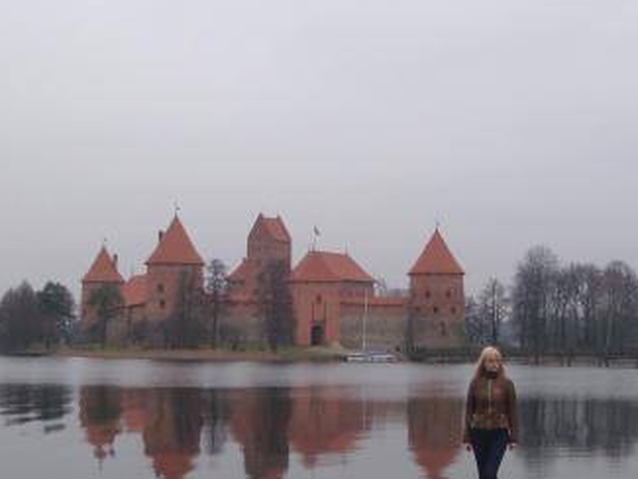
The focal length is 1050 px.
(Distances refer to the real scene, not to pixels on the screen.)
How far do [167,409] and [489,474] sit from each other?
18426mm

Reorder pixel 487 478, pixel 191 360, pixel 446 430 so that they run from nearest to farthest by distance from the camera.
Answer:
pixel 487 478 < pixel 446 430 < pixel 191 360

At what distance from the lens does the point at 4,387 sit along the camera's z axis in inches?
1423

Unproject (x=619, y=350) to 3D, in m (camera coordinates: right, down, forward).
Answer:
(22.47, 8.38, 79.11)

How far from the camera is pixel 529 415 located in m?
26.9

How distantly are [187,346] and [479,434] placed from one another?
6775 cm

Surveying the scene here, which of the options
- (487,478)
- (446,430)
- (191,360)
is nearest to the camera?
(487,478)

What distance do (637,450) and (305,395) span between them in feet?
48.7

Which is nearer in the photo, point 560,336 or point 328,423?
point 328,423

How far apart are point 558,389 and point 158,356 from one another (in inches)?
1476

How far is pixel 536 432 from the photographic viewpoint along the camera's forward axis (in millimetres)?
21966

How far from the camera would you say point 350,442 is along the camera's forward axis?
19.1 metres

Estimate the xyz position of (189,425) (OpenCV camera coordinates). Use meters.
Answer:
(-2.73, 3.91, 21.70)

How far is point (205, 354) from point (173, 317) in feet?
21.3

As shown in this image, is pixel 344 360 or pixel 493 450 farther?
pixel 344 360

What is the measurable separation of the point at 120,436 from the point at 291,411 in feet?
23.3

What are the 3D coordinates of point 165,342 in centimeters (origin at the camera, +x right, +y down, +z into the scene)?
(-1127, 761, 7622)

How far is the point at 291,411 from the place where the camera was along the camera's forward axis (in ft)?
85.0

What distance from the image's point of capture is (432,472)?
605 inches

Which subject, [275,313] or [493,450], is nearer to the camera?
[493,450]

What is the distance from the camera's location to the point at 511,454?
17807mm

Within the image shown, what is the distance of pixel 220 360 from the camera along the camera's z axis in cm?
6908

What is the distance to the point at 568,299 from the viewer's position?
80307 mm
